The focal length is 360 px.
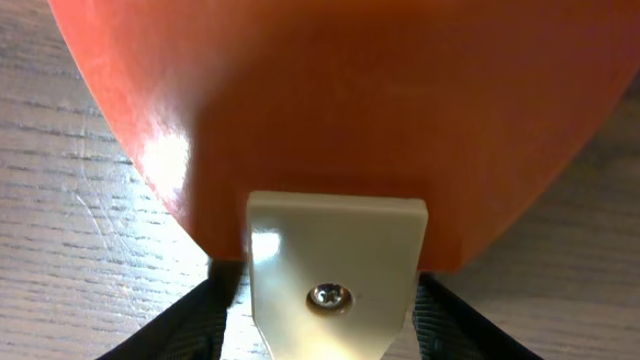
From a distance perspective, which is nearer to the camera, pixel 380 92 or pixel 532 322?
pixel 380 92

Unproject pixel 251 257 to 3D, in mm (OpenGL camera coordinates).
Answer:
(-14, -16, -73)

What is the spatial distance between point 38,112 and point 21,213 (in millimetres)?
29

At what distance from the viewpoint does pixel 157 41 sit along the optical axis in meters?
0.061

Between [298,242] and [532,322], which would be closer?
[298,242]

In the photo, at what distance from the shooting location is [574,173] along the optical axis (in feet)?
0.262

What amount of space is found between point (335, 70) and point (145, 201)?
55 mm

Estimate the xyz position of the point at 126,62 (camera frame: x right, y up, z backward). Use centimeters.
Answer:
(-3.5, 2.1, -6.3)

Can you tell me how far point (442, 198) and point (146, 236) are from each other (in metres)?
0.072

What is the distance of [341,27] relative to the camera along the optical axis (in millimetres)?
61

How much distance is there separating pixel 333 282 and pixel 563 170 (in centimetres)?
5.7

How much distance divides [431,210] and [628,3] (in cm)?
5.0

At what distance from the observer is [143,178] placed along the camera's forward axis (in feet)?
0.265

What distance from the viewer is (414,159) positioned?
0.073 meters

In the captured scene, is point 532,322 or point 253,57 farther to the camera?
point 532,322

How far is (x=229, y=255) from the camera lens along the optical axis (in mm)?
85

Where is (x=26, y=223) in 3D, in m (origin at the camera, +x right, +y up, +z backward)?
(-0.074, -0.011, -0.089)

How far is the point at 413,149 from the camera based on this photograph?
72 mm

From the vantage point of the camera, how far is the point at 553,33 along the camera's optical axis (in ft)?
0.203

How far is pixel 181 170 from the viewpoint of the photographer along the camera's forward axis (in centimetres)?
7.4
